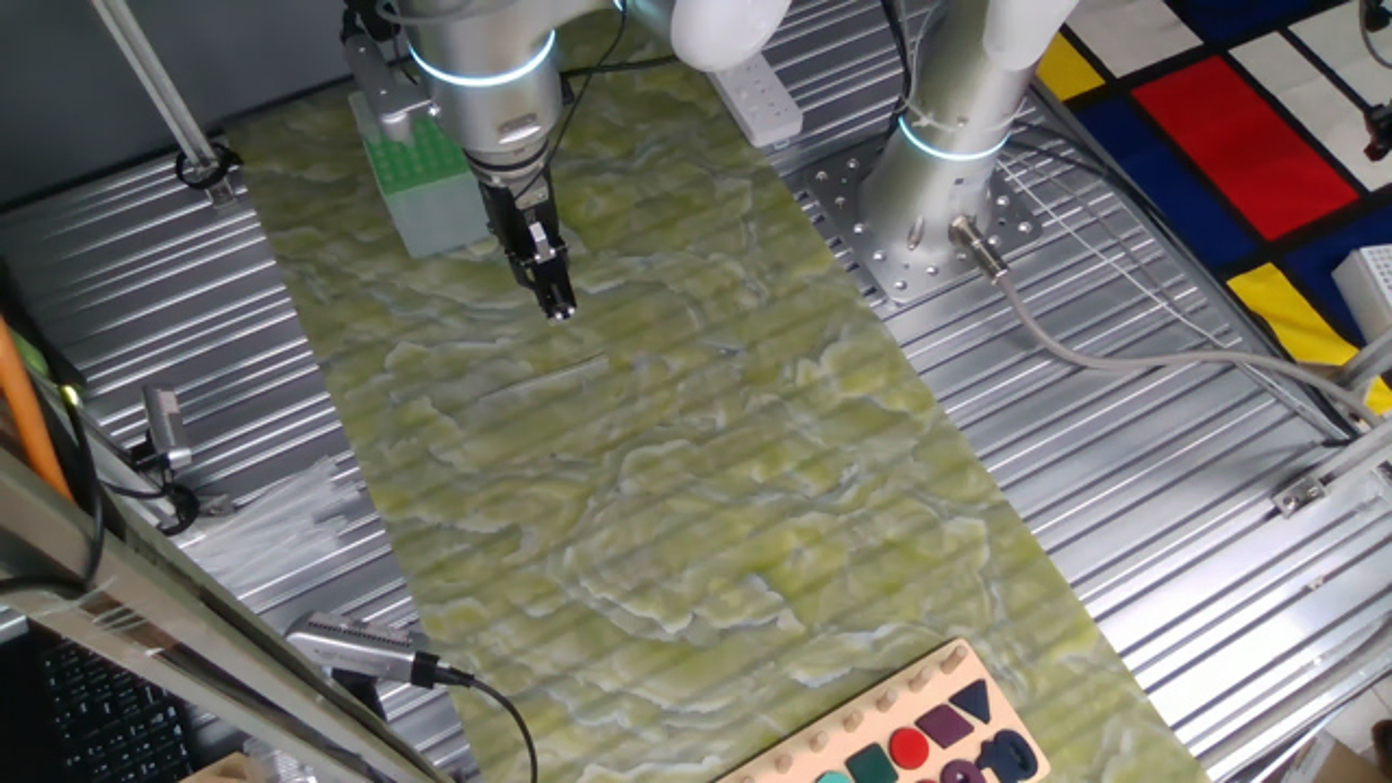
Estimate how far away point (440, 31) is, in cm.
64.1
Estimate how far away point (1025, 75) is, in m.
0.99
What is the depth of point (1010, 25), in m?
0.90
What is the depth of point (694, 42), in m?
0.63
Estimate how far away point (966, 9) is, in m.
0.92
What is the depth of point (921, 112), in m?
1.05
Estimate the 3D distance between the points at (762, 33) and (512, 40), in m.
0.16
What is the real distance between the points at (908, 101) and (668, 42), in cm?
49.4
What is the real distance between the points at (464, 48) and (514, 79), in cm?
4.9
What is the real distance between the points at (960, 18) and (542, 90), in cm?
44.3
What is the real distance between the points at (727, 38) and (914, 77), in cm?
46.8
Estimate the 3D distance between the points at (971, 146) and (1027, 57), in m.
0.12
